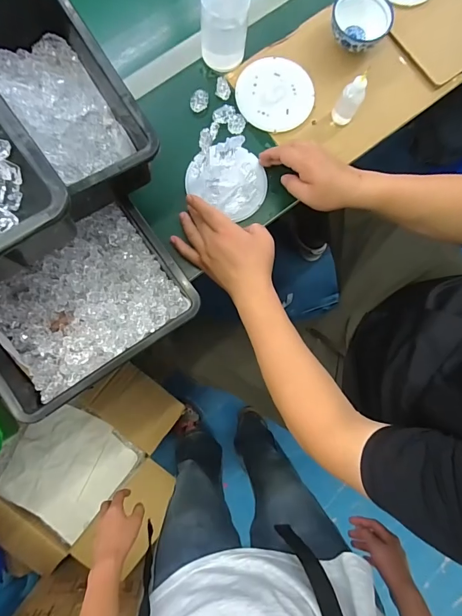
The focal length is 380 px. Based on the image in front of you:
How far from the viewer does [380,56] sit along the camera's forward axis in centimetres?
65.2

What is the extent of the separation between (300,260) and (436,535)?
1.129 meters

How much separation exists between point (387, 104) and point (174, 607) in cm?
81.4

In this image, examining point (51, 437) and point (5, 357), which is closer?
point (5, 357)

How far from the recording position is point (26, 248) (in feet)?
1.260

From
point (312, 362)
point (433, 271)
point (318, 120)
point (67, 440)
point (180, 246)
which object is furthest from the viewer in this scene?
point (67, 440)

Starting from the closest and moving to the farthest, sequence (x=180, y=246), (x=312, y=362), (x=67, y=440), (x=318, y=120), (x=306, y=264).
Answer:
(x=312, y=362)
(x=180, y=246)
(x=318, y=120)
(x=67, y=440)
(x=306, y=264)

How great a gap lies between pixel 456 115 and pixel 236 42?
0.686 metres

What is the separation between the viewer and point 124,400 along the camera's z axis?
102.5cm

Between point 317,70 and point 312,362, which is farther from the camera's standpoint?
point 317,70

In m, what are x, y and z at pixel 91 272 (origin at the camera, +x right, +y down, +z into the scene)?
(-0.206, -0.052, 0.556)

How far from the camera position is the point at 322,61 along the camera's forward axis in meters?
0.659

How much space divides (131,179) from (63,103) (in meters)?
0.124

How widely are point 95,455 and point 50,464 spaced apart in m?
0.121

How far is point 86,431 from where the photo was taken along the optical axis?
1049mm

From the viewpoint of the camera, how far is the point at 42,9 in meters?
0.483

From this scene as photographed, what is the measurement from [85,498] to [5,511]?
0.228 meters

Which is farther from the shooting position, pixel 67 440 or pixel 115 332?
pixel 67 440

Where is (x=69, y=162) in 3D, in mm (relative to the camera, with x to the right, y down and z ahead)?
(-212, -190, 492)

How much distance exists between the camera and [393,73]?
65.0cm

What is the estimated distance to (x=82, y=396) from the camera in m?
1.034

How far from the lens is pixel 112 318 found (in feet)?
1.820

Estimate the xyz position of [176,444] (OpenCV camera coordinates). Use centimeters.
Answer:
(-18.2, 45.4, 125.0)
